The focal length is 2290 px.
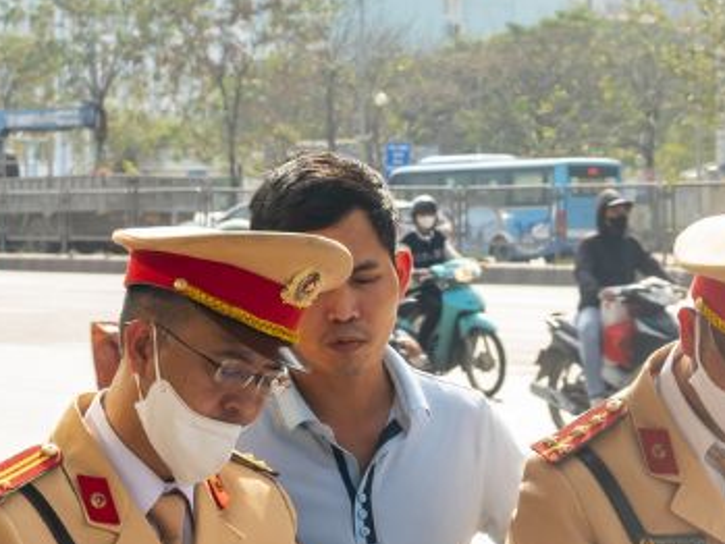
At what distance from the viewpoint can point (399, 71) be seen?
238ft

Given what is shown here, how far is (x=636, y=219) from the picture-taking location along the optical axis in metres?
33.8

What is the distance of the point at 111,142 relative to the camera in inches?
3007

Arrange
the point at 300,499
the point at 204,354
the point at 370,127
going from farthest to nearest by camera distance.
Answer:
the point at 370,127 > the point at 300,499 > the point at 204,354

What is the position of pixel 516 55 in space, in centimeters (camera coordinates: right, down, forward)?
(487, -687, 7223)

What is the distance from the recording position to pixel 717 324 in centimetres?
311

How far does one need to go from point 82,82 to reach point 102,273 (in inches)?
1228

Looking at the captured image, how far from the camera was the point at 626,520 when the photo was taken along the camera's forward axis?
3080mm

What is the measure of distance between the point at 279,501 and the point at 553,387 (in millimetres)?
10947

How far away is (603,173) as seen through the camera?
154ft

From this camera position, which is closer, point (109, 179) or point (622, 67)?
point (109, 179)

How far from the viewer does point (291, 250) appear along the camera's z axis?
2.81 meters

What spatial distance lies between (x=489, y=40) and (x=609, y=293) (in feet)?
206

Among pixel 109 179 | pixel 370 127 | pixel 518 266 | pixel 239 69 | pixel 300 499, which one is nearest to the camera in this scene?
pixel 300 499

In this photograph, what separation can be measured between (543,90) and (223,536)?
69.4m

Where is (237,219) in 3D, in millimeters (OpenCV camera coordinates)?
(-2004, -853, 36868)

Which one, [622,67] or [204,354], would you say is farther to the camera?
[622,67]

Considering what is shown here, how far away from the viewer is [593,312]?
42.4 ft

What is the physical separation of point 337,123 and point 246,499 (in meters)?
69.7

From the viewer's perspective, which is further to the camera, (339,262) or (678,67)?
(678,67)

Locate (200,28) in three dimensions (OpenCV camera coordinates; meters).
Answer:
(-4.59, -6.92, 64.85)

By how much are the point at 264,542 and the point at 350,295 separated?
2.54 ft

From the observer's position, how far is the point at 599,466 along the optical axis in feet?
10.2
